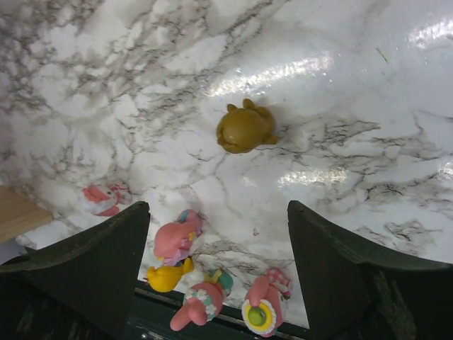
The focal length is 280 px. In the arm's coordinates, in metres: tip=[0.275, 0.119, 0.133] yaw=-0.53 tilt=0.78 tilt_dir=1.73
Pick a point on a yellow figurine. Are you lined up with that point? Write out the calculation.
Yellow figurine: at (245, 127)
Where the gripper would land if lowered vertically: (293, 159)
Error right in the image ≈ -0.021 m
Error up in the image ≈ 0.033 m
Image right, in the arm's axes = (cos(yaw), sin(yaw)) = (cos(-0.53), sin(-0.53)) = (0.863, -0.506)
Image up, in the arm's axes = (-sin(yaw), cos(yaw)) = (0.506, 0.863)
Move = error right × image right + error up × image up = -0.021 × (0.863, -0.506) + 0.033 × (0.506, 0.863) = (-0.001, 0.039) m
New position = tip + move = (0.275, 0.119) + (-0.001, 0.039) = (0.274, 0.158) m
Length of the move = √((-0.001)² + 0.039²) = 0.039 m
Lined up (within 0.02 m)? 0.039 ≥ 0.02, so no
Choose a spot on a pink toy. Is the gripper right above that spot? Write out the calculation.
Pink toy: at (175, 237)
Where the gripper would land if lowered vertically: (293, 159)
Error right in the image ≈ -0.102 m
Error up in the image ≈ -0.084 m
Image right, in the arm's axes = (cos(yaw), sin(yaw)) = (cos(-0.53), sin(-0.53)) = (0.863, -0.506)
Image up, in the arm's axes = (-sin(yaw), cos(yaw)) = (0.506, 0.863)
Move = error right × image right + error up × image up = -0.102 × (0.863, -0.506) + (-0.084) × (0.506, 0.863) = (-0.131, -0.021) m
New position = tip + move = (0.275, 0.119) + (-0.131, -0.021) = (0.144, 0.098) m
Length of the move = √((-0.131)² + (-0.021)²) = 0.133 m
Lined up (within 0.02 m)? 0.133 ≥ 0.02, so no
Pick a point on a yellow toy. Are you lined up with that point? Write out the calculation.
Yellow toy: at (163, 279)
Where the gripper would land if lowered vertically: (293, 159)
Error right in the image ≈ -0.129 m
Error up in the image ≈ -0.149 m
Image right, in the arm's axes = (cos(yaw), sin(yaw)) = (cos(-0.53), sin(-0.53)) = (0.863, -0.506)
Image up, in the arm's axes = (-sin(yaw), cos(yaw)) = (0.506, 0.863)
Move = error right × image right + error up × image up = -0.129 × (0.863, -0.506) + (-0.149) × (0.506, 0.863) = (-0.187, -0.063) m
New position = tip + move = (0.275, 0.119) + (-0.187, -0.063) = (0.088, 0.056) m
Length of the move = √((-0.187)² + (-0.063)²) = 0.197 m
Lined up (within 0.02 m)? 0.197 ≥ 0.02, so no
